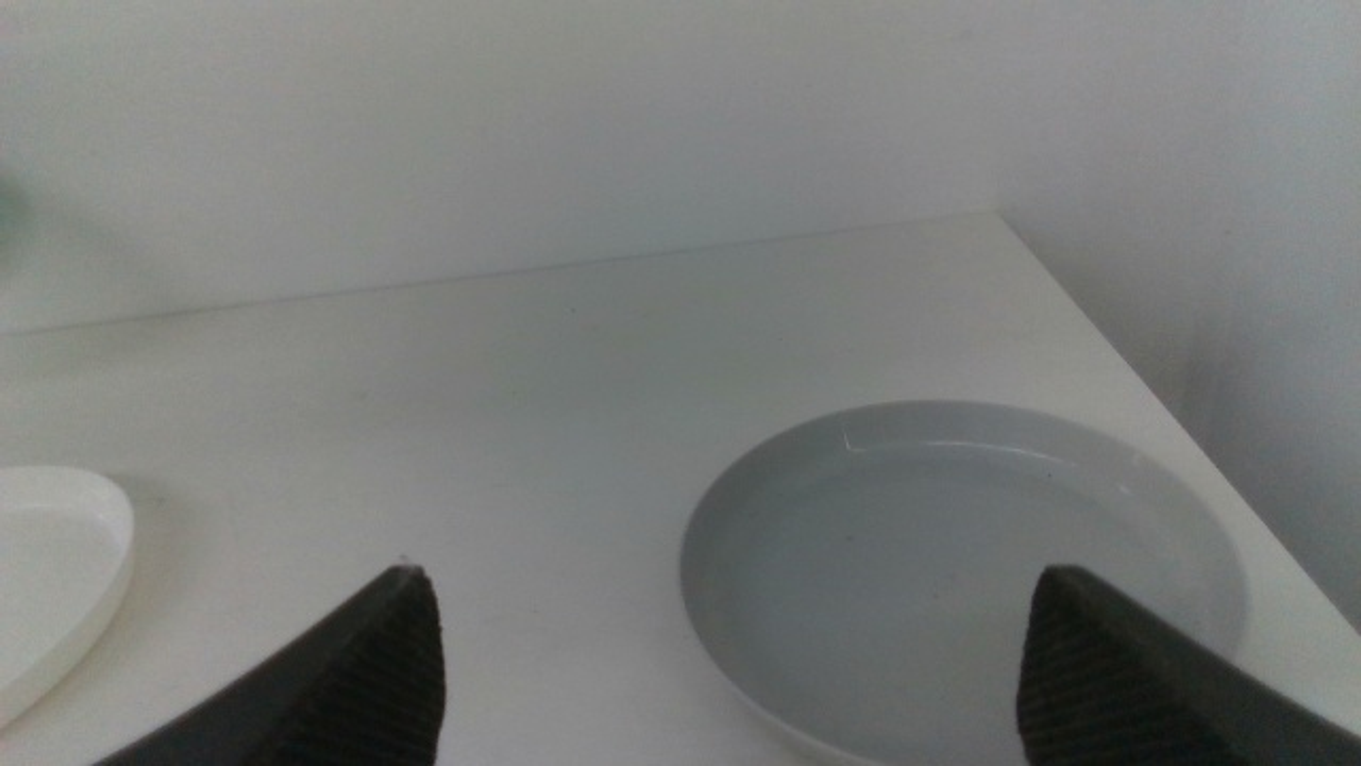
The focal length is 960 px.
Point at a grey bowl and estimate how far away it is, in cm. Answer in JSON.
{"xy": [968, 564], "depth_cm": 35.6}
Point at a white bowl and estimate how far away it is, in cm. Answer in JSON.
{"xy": [52, 575], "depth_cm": 40.5}
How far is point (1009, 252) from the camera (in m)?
0.585
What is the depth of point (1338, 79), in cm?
48.5
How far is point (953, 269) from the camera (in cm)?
57.2
